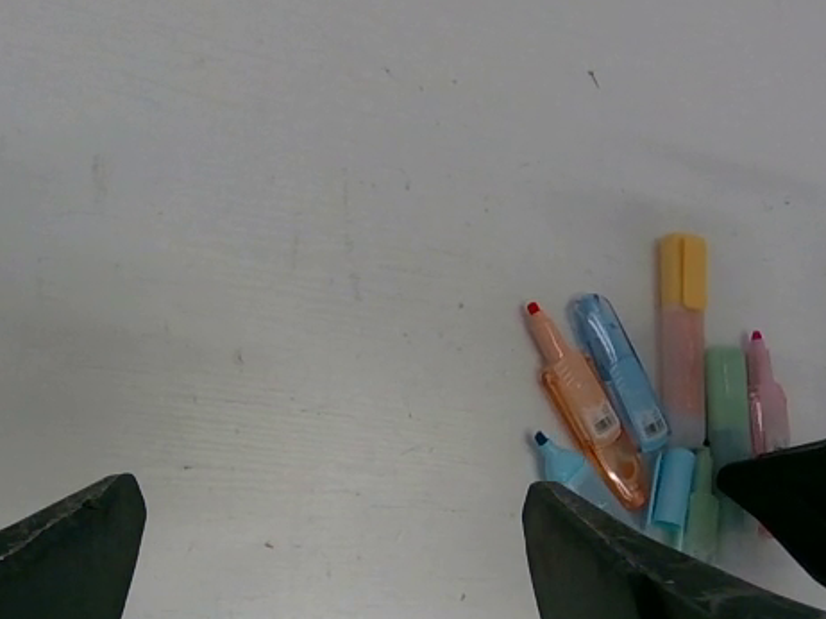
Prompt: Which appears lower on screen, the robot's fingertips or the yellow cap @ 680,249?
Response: The robot's fingertips.

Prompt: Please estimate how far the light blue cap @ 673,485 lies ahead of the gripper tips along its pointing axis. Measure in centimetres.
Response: 11.4 cm.

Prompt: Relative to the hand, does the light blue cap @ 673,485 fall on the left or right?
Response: Right.

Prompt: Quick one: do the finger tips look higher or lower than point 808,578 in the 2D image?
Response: Higher.

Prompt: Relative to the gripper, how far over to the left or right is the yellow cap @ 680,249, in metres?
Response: Right 0.180 m.

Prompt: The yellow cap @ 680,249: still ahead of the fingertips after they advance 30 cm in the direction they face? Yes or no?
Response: No.

